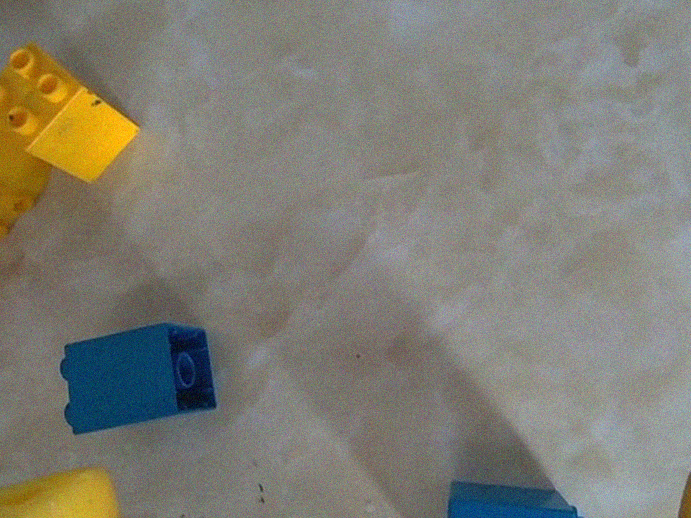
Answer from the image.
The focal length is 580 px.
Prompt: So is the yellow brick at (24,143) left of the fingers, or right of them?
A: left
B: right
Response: A

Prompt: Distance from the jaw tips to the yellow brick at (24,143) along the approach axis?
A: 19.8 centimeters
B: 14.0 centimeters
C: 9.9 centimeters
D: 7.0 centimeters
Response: B

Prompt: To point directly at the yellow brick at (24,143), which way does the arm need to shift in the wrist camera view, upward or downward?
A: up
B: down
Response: A

